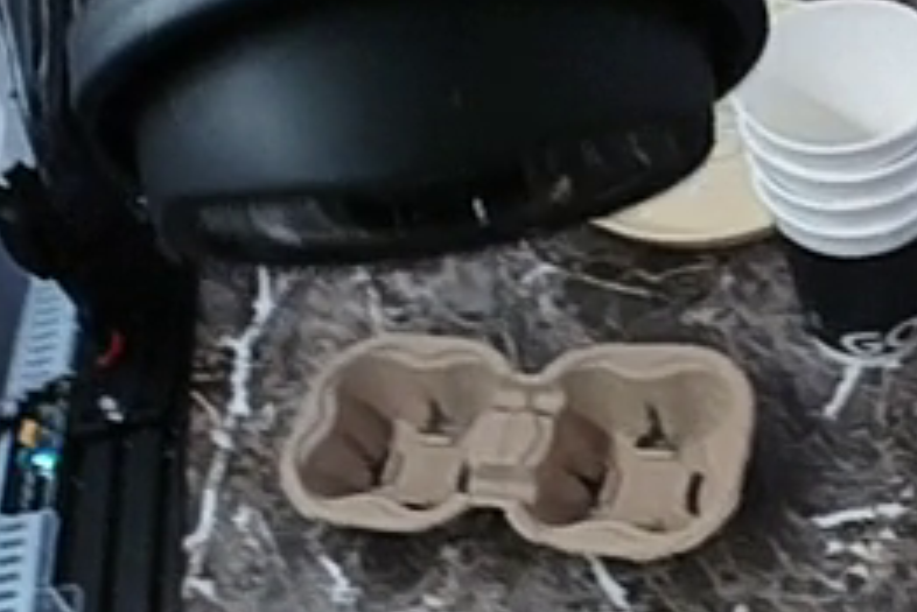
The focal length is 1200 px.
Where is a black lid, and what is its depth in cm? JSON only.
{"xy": [418, 54], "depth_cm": 11.4}
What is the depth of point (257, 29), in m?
0.114
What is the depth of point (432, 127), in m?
0.113
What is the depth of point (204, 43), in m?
0.116
